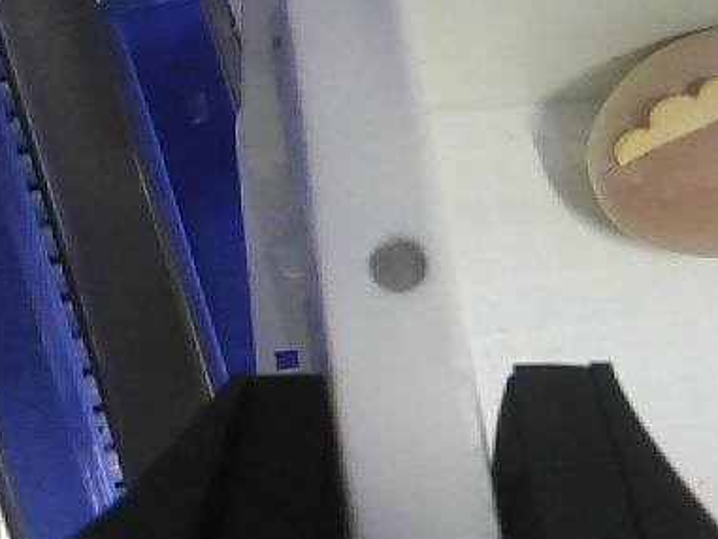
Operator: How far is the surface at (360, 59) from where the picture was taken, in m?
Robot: 0.096 metres
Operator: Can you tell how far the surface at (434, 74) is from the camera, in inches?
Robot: 12.3 inches
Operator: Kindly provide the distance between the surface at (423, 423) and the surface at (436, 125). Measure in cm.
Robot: 26.2 centimetres
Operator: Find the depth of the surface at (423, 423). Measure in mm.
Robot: 86 millimetres
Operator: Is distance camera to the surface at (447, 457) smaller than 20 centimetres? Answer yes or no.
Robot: Yes
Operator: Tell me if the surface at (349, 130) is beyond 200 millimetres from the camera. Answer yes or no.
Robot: No
